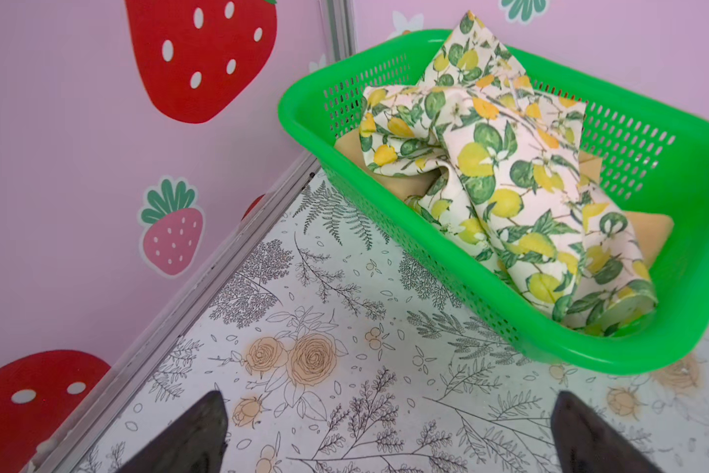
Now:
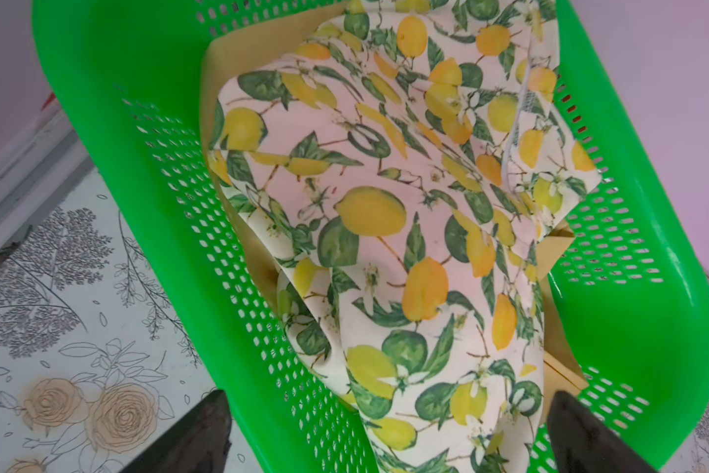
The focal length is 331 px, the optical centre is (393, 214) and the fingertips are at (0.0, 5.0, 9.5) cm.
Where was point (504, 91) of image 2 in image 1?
[502, 94]
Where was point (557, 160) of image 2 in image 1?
[553, 111]
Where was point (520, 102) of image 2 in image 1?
[514, 95]
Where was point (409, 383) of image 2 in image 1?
[499, 159]
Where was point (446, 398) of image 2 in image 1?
[530, 174]
